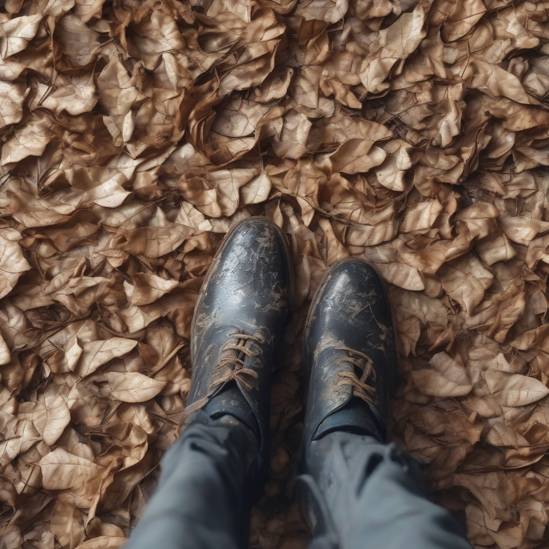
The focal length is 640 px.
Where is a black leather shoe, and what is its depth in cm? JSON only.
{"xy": [241, 325], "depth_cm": 73.1}
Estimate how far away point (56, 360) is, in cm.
73.1
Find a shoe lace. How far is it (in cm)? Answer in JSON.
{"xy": [233, 365], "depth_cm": 69.0}
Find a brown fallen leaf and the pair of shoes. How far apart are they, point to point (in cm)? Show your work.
Brown fallen leaf: pixel (132, 386), depth ≈ 72.2 cm
Pair of shoes: pixel (261, 323), depth ≈ 72.7 cm
Offset in the image plane ≈ 16.1 cm
Depth offset = 72.7 − 72.2 = 0.5 cm
Straight-line distance = √(offset in the image plane² + depth offset²) = √(16.1² + 0.5²) = 16.1 cm
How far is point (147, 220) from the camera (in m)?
0.758
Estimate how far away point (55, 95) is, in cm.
75.4
